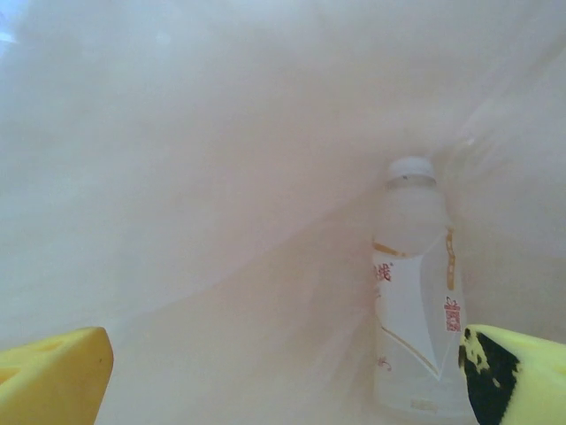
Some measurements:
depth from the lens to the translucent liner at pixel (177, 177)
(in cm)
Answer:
43.2
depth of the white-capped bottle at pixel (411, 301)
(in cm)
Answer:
25.4
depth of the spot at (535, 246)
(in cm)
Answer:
29.5
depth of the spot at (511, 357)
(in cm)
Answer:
7.3
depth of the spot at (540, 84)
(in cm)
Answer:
31.1
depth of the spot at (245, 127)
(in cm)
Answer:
40.9
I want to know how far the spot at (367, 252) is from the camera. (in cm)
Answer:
34.3
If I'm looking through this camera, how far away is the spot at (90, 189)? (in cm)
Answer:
47.9
